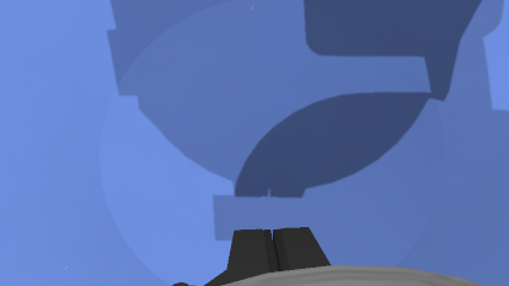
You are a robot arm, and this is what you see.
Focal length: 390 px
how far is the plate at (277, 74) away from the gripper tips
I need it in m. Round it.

I'd put it at 0.05 m.

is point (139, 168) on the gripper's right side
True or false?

false

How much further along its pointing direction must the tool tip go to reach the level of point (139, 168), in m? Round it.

0.02 m along the approach axis.

